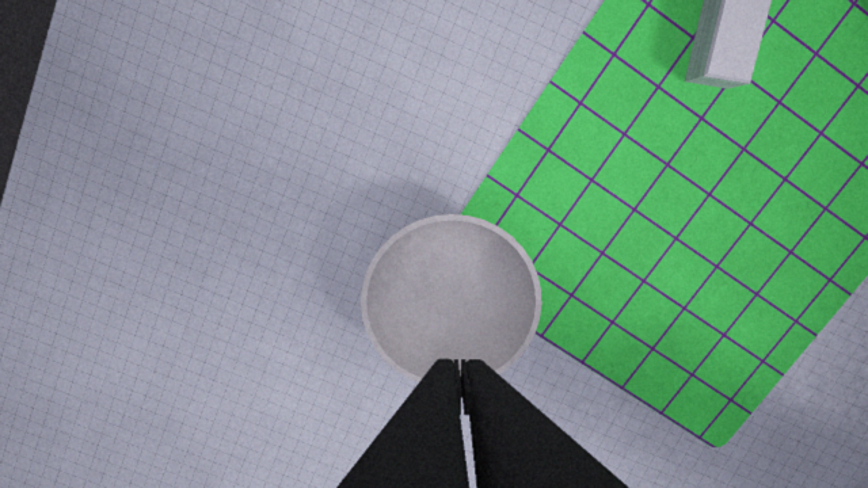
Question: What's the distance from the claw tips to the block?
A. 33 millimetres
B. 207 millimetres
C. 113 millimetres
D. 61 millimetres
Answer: B

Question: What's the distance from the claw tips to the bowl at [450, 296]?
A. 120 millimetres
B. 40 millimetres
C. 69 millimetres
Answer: A

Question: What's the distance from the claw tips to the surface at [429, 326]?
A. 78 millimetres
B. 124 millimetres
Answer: B

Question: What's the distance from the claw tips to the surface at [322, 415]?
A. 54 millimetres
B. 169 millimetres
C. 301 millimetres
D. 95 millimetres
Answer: B

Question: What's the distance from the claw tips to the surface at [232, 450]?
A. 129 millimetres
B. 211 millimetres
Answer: B

